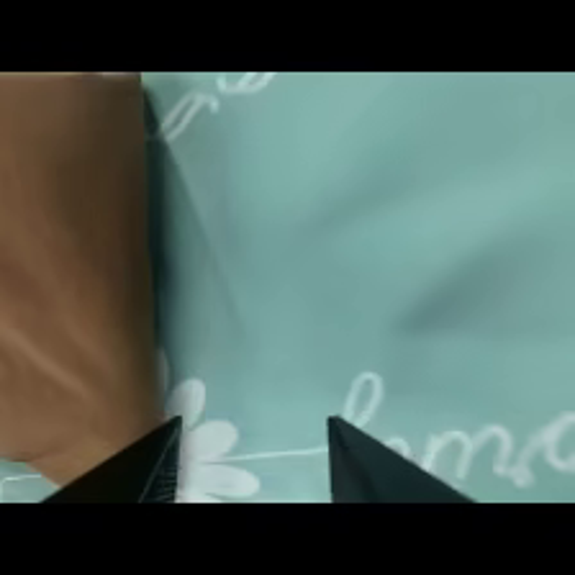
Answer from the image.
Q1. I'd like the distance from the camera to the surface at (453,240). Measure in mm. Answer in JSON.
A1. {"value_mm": 157}

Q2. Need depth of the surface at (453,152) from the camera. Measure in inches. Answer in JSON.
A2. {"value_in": 5.9}

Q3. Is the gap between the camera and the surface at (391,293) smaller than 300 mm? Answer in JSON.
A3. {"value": true}

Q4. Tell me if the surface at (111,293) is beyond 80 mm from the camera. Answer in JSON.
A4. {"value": true}

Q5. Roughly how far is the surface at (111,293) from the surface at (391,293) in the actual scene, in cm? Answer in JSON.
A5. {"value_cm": 9.4}

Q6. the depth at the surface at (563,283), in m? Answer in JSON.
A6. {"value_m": 0.146}

